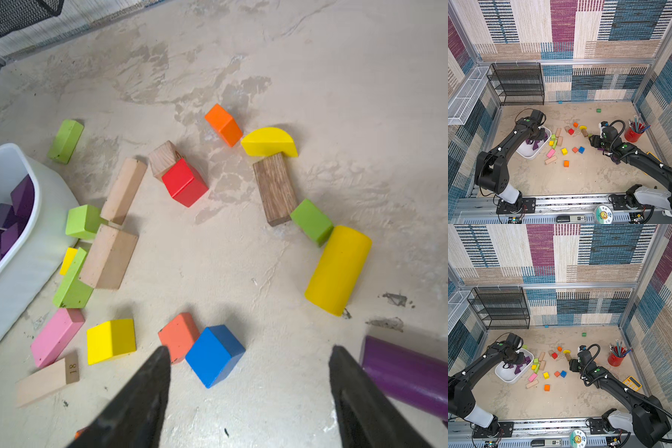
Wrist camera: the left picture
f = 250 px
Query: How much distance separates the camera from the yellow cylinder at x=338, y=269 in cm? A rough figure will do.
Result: 18
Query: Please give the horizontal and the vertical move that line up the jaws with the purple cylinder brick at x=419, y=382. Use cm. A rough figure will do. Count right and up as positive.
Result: (+10, -6)
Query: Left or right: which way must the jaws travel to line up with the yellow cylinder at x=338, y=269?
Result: right
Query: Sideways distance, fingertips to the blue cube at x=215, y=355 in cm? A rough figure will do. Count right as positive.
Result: -3
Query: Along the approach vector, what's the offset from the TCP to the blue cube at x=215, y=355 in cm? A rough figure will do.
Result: 7
